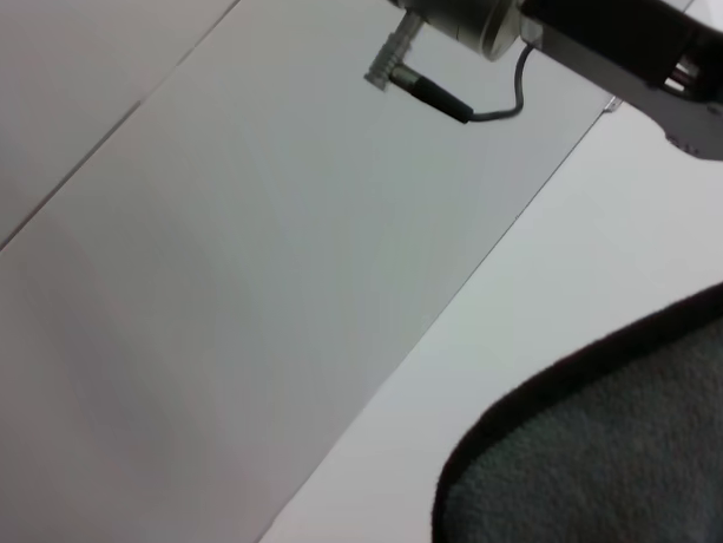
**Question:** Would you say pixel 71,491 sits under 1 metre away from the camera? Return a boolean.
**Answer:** True

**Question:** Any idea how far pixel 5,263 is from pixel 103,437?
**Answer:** 179 millimetres

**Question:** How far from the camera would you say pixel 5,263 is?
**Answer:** 604 millimetres

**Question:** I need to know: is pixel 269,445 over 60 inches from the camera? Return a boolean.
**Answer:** False

